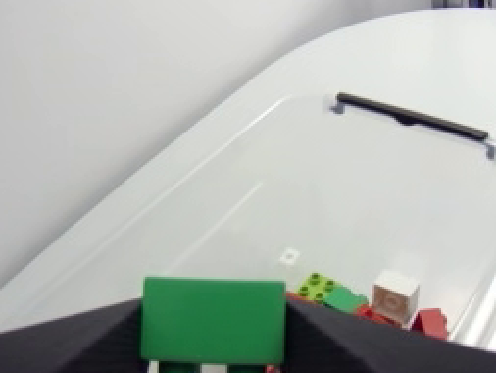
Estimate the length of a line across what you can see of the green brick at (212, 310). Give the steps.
True size: about 1.8 cm
Endpoints: (211, 363), (214, 278)
Size in pixels = sqrt((214 - 211)^2 + (363 - 278)^2) = 85 px
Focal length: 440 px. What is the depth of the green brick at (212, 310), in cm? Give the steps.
Distance from the camera = focal length * true size / size in pixels = 440 * 1.8 / 85 = 9.3 cm
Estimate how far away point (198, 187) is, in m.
0.270
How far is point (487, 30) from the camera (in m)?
0.710
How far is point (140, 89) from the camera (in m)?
0.591
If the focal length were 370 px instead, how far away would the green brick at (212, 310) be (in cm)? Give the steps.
Distance from the camera = focal length * true size / size in pixels = 370 * 1.8 / 85 = 7.8 cm
